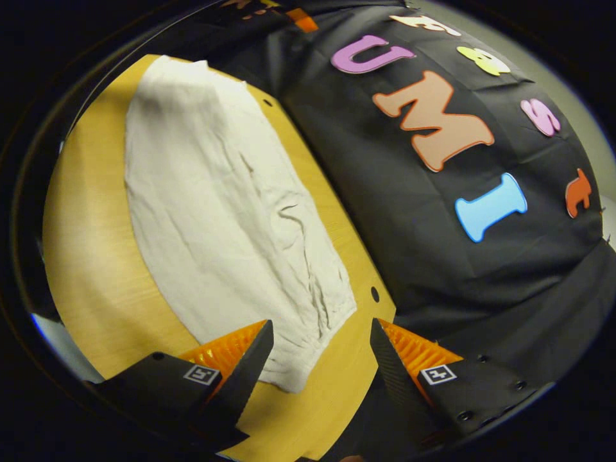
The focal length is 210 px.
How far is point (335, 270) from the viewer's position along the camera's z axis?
433 millimetres

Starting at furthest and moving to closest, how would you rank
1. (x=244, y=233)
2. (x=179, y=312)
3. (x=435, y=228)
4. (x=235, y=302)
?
1. (x=435, y=228)
2. (x=244, y=233)
3. (x=235, y=302)
4. (x=179, y=312)

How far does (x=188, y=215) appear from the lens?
0.668 feet

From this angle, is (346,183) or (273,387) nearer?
(273,387)

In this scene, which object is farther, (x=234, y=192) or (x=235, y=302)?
(x=234, y=192)

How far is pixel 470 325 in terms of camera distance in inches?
21.61

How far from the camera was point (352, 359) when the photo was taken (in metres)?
0.318

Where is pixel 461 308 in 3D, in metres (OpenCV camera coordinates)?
(0.571, 0.330, 0.562)

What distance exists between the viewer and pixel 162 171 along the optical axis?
0.189 meters

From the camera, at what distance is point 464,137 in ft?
1.458

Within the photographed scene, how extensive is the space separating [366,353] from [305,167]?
615 mm

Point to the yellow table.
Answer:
(91,256)

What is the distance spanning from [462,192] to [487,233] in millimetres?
184

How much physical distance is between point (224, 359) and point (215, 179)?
253 mm

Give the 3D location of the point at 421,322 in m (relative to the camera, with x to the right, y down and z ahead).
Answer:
(0.429, 0.397, 0.623)

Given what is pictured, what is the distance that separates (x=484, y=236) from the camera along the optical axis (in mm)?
487

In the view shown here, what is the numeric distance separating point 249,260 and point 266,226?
0.216 feet

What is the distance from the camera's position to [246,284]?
0.726 feet
